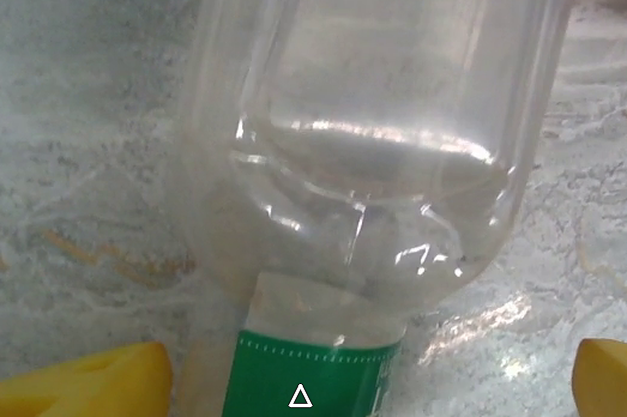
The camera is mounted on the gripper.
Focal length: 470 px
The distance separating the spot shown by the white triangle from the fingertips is 14 mm.
